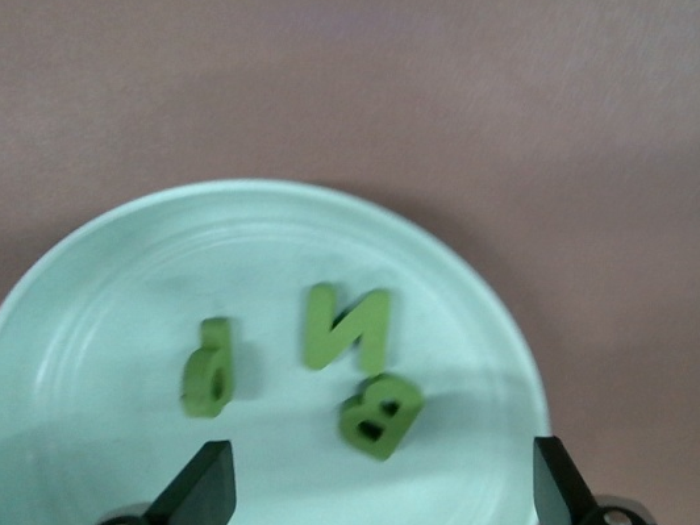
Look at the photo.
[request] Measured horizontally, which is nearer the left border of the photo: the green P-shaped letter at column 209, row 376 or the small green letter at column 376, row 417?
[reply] the green P-shaped letter
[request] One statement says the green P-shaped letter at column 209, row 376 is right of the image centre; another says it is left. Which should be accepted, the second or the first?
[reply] the second
